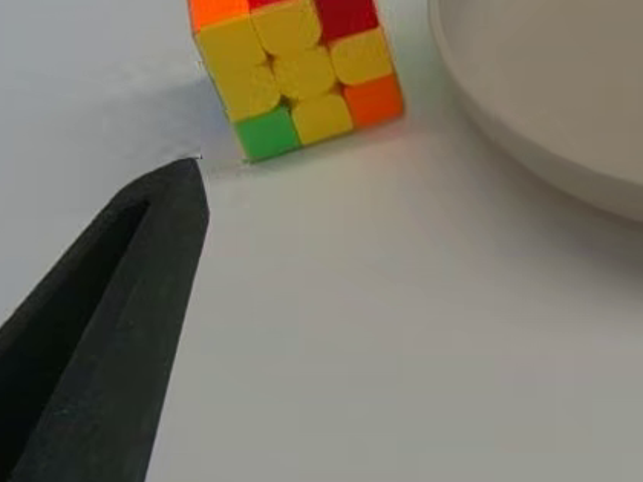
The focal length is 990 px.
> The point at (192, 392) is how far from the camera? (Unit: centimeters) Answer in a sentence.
The camera is separated from the point at (192, 392) by 27.8 cm.
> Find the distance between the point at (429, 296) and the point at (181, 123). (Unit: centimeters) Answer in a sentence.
The 3D distance between the point at (429, 296) and the point at (181, 123) comes to 12.9 cm.
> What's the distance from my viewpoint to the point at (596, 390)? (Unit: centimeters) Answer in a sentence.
The depth of the point at (596, 390) is 24.3 cm.
